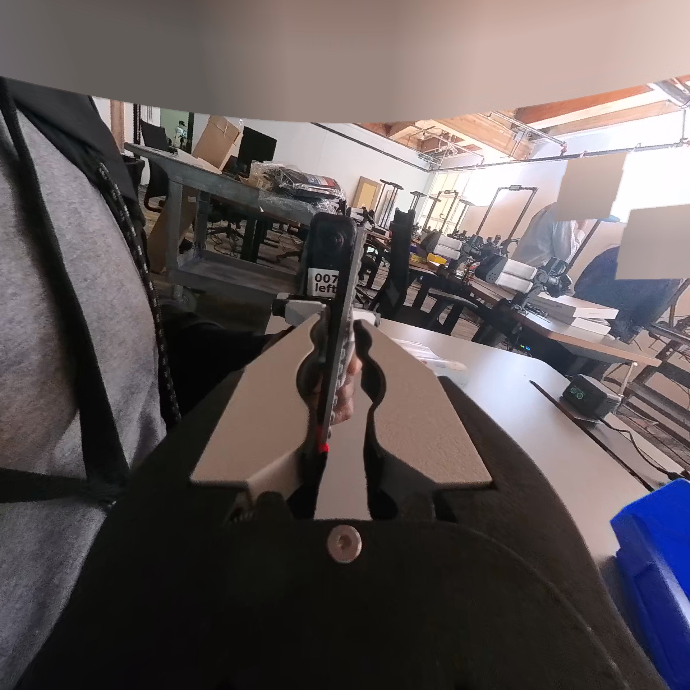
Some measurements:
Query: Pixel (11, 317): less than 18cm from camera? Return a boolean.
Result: true
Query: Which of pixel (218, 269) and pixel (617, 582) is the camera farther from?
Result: pixel (218, 269)
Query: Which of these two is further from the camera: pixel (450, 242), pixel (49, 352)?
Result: pixel (450, 242)
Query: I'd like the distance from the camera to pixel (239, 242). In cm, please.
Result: 373.5
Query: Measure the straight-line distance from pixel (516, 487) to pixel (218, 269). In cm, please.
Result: 247.6
